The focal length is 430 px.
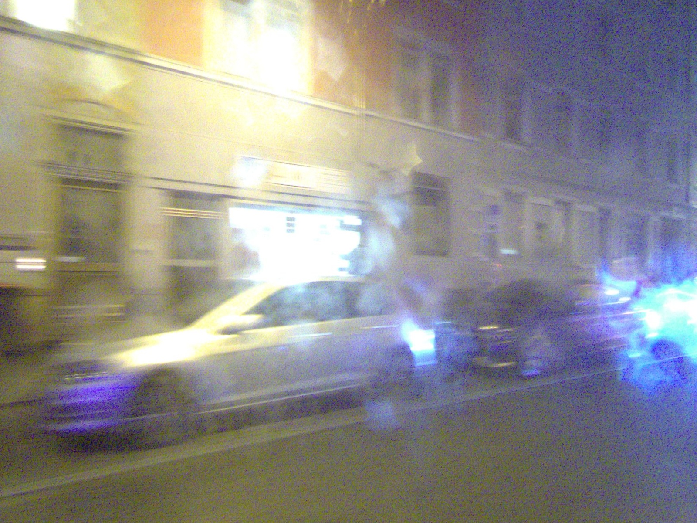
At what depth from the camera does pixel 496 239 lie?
11.6m

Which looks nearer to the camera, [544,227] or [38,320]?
[38,320]

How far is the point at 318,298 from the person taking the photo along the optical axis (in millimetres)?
4583

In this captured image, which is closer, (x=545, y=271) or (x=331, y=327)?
(x=331, y=327)

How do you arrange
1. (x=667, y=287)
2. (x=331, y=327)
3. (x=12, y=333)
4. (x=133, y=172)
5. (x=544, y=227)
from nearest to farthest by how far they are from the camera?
(x=331, y=327) → (x=12, y=333) → (x=133, y=172) → (x=667, y=287) → (x=544, y=227)

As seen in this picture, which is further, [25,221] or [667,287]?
[667,287]

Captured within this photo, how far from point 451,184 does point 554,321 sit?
6.06 m

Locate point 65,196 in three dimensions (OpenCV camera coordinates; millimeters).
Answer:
(-4966, -1099, 7383)

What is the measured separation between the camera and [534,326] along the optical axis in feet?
20.9

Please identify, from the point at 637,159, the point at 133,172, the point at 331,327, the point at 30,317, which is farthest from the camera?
the point at 637,159

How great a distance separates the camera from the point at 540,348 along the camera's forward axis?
21.2 ft

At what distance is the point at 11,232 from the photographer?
681 cm

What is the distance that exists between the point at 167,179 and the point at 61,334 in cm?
318

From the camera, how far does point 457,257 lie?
1200cm

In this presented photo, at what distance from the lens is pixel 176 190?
8.24 m

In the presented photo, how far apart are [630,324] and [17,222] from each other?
417 inches

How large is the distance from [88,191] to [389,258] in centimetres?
660

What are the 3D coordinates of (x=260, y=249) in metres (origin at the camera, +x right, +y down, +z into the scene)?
(-1.90, -0.24, 9.16)

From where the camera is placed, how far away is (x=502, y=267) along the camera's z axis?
13236mm

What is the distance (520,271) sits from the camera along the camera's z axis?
13751 mm

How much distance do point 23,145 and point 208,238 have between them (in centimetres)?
335

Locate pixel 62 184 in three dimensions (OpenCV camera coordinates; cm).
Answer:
(-498, -129, 732)

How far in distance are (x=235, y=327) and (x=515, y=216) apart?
11948 mm
